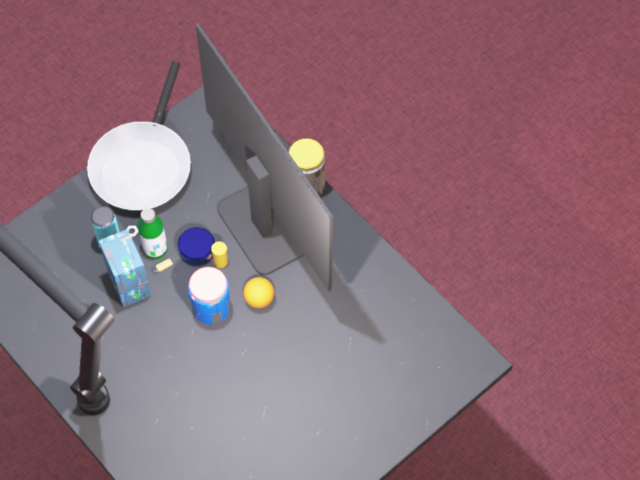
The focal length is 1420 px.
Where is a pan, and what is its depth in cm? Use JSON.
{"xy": [141, 160], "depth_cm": 336.2}
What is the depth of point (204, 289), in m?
3.070
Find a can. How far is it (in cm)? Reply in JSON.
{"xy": [104, 223], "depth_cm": 313.5}
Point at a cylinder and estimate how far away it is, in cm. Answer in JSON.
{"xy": [219, 255], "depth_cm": 317.9}
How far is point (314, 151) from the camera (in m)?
3.205
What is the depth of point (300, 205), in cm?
292.2
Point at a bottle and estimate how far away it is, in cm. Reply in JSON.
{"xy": [152, 235], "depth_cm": 314.3}
